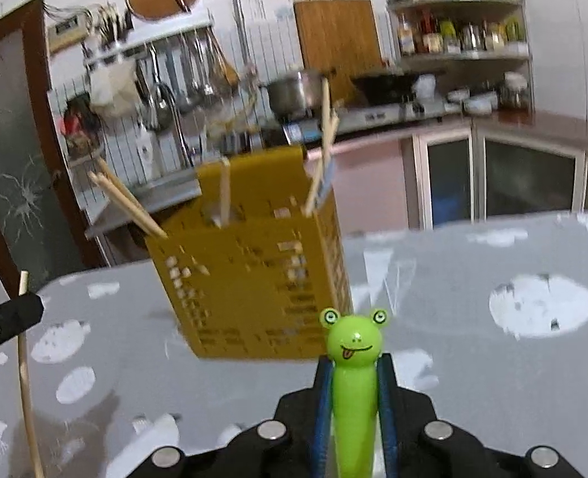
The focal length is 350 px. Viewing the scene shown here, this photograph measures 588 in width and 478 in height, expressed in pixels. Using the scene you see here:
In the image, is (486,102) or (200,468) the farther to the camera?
(486,102)

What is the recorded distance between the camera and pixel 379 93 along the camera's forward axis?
1.38 metres

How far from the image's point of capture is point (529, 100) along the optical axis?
1.45 m

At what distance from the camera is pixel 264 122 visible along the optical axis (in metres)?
1.60

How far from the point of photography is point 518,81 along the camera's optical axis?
1.41m

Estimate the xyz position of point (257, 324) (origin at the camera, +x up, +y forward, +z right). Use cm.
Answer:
(-7.1, 28.8, -3.2)

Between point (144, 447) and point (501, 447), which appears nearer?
point (501, 447)

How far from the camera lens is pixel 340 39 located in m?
1.57

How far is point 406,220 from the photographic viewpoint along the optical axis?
144.3 cm

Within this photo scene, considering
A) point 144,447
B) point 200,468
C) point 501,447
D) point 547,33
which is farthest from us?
point 547,33

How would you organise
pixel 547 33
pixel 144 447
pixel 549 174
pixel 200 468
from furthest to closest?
pixel 547 33 → pixel 549 174 → pixel 144 447 → pixel 200 468

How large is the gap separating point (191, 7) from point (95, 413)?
5.362ft

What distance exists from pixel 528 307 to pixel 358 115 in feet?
3.62

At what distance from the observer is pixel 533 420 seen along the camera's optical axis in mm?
169

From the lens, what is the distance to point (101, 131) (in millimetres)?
1375

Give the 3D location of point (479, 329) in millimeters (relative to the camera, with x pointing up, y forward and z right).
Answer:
(-77, 263, 159)

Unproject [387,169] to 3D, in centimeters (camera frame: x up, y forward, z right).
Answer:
(27.8, 132.4, 36.3)

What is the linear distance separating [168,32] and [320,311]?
1504 millimetres

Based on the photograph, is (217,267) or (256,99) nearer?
(217,267)

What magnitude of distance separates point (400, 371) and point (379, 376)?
6.68 inches

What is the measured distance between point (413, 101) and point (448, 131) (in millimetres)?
224

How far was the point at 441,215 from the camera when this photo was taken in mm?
1430

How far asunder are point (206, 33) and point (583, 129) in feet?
5.35
